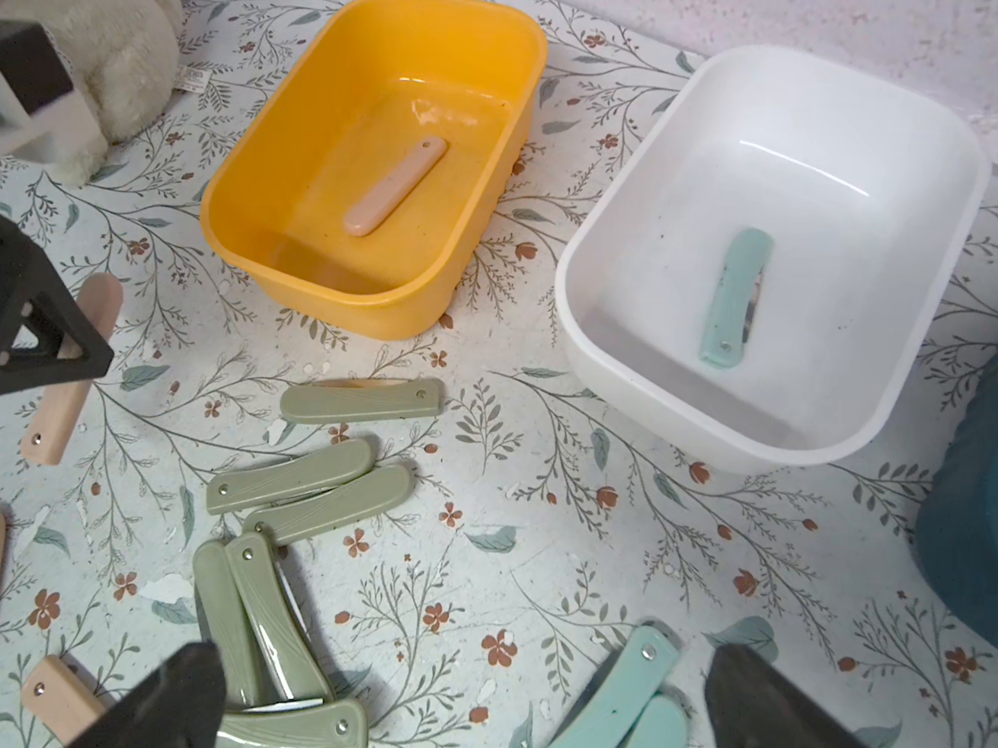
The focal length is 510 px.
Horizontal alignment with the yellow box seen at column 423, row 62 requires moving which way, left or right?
It's left for the yellow box seen at column 423, row 62.
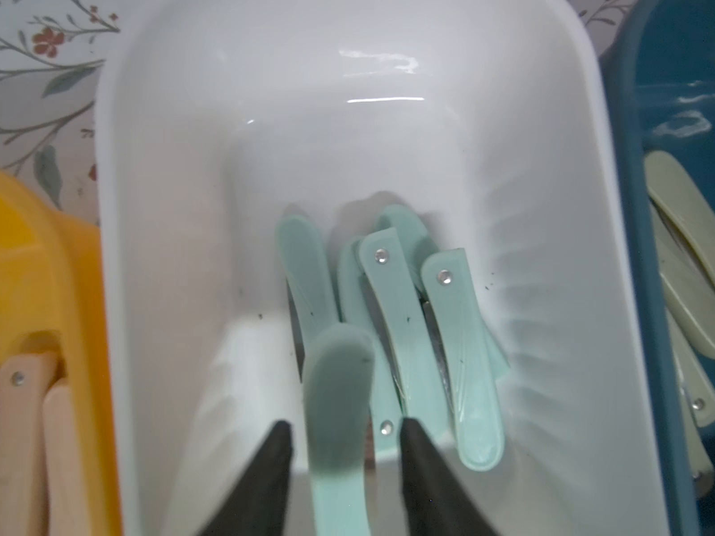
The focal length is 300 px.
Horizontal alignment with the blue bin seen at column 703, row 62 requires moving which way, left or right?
It's right for the blue bin seen at column 703, row 62.
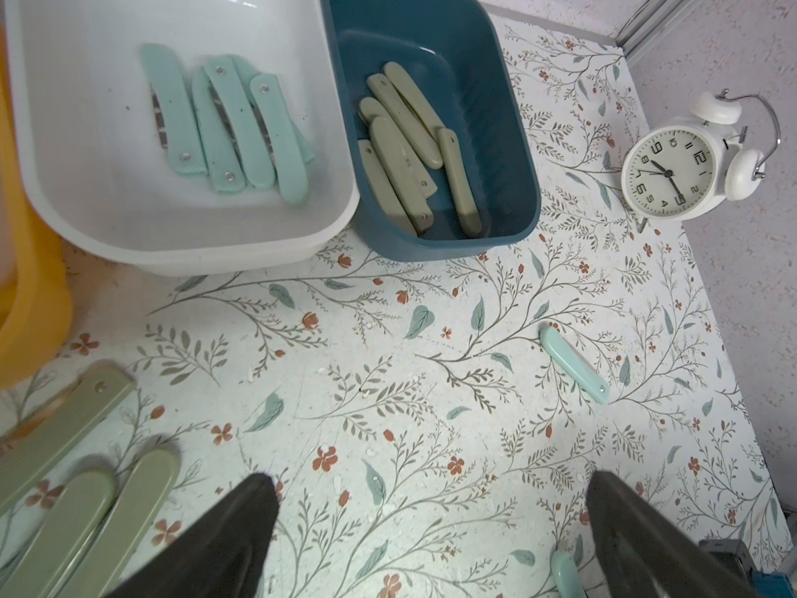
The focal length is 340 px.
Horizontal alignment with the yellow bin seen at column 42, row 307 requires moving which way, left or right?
It's left for the yellow bin seen at column 42, row 307.
